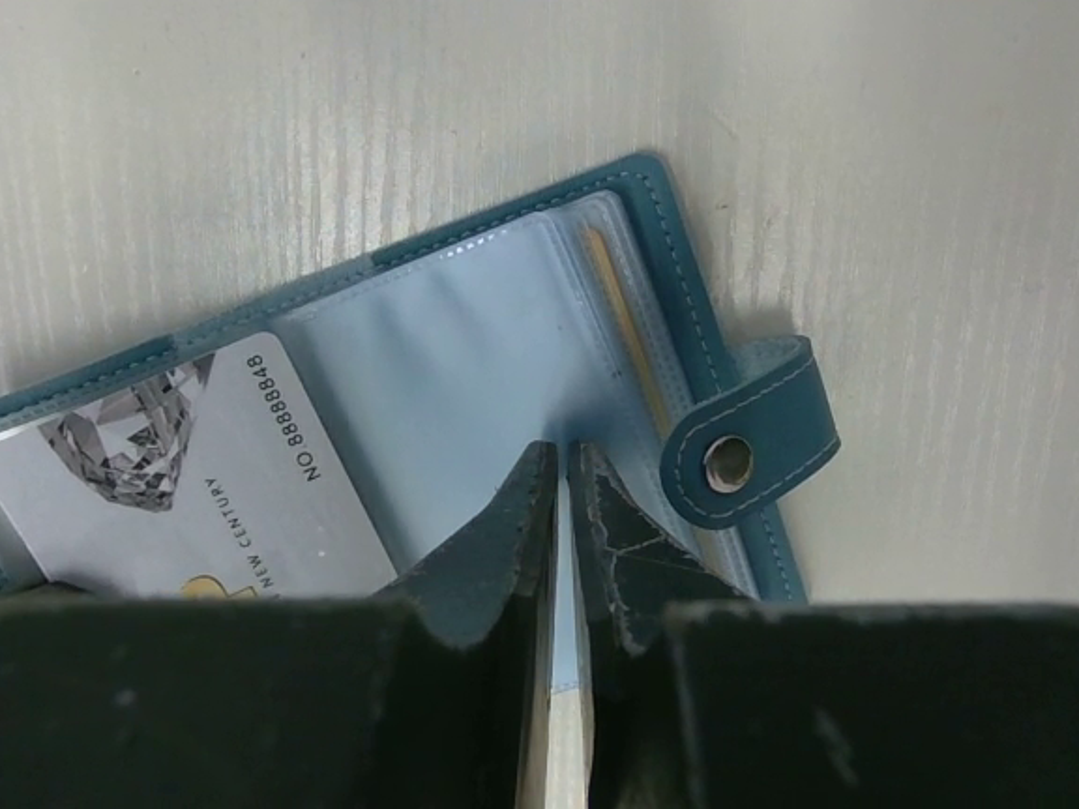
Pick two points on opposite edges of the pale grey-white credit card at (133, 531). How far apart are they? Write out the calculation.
True span ≈ 6.6 cm
Opposite edges: (12, 578), (335, 454)
Apparent span = √((335 − 12)² + (578 − 454)²) = 346 px
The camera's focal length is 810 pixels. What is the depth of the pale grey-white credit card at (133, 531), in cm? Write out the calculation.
Distance = focal length × true span ÷ apparent span = 810 × 6.6 ÷ 346 = 15.5 cm
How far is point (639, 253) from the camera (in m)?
0.152
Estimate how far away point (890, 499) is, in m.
0.164
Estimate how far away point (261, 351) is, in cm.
15.3
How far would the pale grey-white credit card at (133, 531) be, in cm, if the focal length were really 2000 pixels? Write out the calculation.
Distance = focal length × true span ÷ apparent span = 2000 × 6.6 ÷ 346 = 38.2 cm
